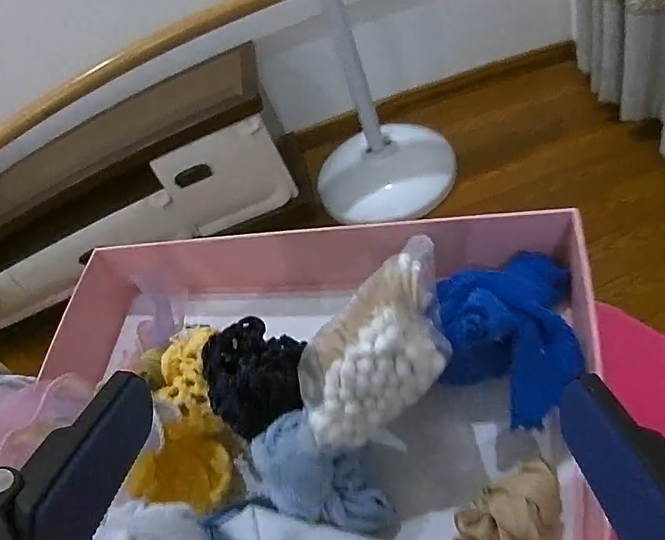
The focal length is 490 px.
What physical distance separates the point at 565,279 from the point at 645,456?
0.169 metres

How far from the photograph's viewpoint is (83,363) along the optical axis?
11.51 inches

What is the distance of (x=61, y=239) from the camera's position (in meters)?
1.295

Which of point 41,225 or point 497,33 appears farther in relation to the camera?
point 497,33

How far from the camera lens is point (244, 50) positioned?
52.39 inches

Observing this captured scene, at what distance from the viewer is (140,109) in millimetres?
1307

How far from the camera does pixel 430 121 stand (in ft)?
5.429

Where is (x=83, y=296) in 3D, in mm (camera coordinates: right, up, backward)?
(-169, -20, -298)

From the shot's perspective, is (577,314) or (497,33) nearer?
(577,314)

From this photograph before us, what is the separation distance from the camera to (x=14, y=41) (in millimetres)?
1169

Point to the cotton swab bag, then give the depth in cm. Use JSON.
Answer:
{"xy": [379, 354], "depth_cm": 17.6}

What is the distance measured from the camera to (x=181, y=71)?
1379 mm

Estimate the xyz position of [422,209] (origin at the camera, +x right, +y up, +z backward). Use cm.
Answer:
(25.9, 17.4, -137.4)

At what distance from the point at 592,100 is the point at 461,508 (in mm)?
1696

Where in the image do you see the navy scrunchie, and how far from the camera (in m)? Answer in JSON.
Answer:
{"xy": [252, 374], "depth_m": 0.221}

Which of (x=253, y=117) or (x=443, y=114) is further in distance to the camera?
(x=443, y=114)

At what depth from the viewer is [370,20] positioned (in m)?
1.468

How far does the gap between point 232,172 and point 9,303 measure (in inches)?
37.40

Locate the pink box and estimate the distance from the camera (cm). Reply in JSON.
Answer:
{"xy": [327, 248], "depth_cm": 27.0}

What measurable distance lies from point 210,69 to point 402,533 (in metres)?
1.375
